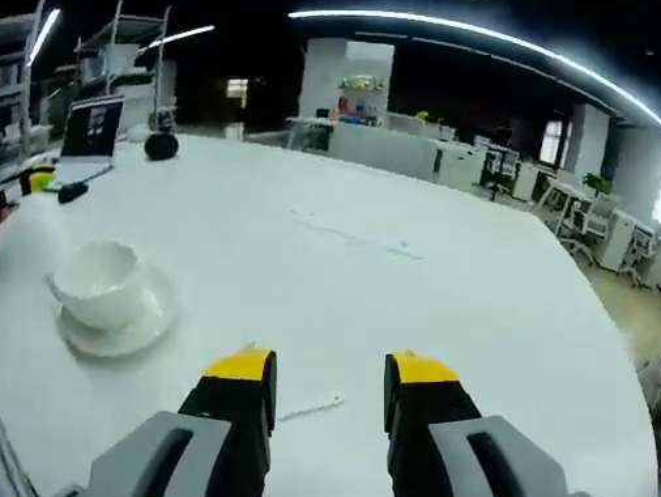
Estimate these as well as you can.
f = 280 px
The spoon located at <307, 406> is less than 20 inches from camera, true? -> yes
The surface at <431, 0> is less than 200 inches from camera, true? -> yes
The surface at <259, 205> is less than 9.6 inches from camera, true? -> no
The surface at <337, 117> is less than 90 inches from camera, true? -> no
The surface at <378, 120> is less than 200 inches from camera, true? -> yes
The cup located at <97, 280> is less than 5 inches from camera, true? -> no
